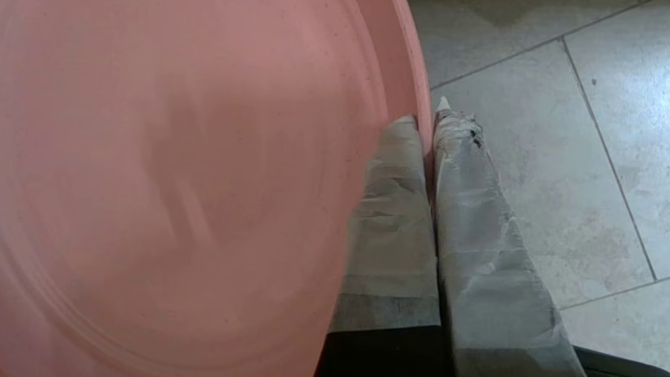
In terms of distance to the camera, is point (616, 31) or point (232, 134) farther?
point (616, 31)

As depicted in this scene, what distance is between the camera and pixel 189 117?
183mm

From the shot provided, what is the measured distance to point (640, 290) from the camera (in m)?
0.609

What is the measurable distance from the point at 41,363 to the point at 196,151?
9.0 cm

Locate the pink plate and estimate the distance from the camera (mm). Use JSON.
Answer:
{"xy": [137, 137], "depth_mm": 191}

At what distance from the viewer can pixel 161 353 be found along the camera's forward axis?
0.635 ft

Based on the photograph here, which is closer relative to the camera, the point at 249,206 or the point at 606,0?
the point at 249,206

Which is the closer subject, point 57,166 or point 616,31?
point 57,166

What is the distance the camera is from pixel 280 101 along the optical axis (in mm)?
168

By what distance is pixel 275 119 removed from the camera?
0.559ft

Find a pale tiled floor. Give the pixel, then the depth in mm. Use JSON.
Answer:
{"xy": [668, 168], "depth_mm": 580}

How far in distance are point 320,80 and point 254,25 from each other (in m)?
0.029

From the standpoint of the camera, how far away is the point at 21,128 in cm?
19.7

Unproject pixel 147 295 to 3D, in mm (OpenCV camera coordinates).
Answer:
(-67, 39, 197)

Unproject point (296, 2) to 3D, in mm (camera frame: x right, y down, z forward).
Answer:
(-11, -56, 154)

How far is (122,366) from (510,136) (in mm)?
554

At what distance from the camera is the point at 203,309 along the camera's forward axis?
0.191 metres

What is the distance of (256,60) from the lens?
16.8 cm

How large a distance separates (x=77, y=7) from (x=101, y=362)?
125 millimetres
